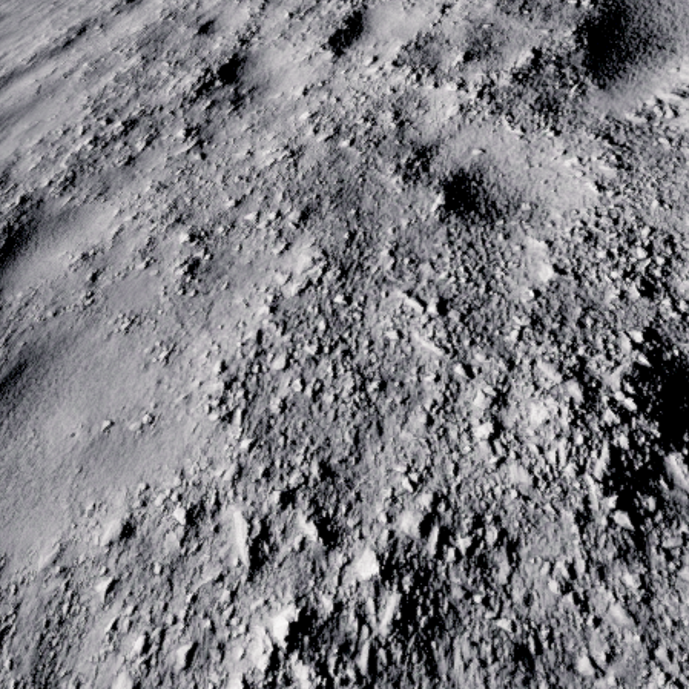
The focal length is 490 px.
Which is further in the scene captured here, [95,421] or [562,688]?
[95,421]

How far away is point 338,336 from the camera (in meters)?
2.07

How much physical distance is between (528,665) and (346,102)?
10.1ft

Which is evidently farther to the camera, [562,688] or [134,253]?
[134,253]

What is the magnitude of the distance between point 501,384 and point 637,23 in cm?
237

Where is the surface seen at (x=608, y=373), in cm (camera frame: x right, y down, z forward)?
(87, 9, 168)

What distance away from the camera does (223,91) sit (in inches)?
151

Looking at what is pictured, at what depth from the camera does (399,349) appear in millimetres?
1952

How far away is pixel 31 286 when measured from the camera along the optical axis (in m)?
2.94

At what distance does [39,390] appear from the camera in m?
2.37

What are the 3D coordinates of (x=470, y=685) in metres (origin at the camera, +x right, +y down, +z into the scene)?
(0.31, 0.85, 1.32)

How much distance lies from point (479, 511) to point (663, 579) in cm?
47

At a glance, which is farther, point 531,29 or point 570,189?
point 531,29

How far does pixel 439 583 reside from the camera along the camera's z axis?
1462mm

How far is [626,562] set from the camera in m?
1.38

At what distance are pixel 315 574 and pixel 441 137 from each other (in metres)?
2.24

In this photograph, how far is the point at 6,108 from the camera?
16.9 feet

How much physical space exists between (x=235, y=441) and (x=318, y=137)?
6.70ft

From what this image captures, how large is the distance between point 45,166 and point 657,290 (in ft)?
14.6

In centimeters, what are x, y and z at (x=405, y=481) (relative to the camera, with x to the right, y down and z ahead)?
(20, 44, 165)

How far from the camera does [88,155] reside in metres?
3.84

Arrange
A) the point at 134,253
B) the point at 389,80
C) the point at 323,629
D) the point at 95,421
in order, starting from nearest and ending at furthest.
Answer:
the point at 323,629 → the point at 95,421 → the point at 134,253 → the point at 389,80

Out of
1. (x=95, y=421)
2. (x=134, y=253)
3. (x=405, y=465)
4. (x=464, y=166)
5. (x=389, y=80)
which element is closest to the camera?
(x=405, y=465)
